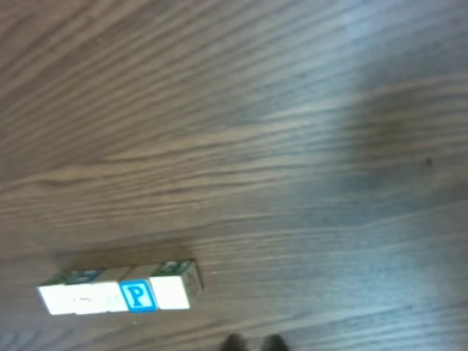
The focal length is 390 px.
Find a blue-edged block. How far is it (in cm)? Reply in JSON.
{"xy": [137, 291], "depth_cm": 32.4}
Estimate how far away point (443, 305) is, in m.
0.29
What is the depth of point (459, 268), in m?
0.27
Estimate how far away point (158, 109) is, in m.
0.29
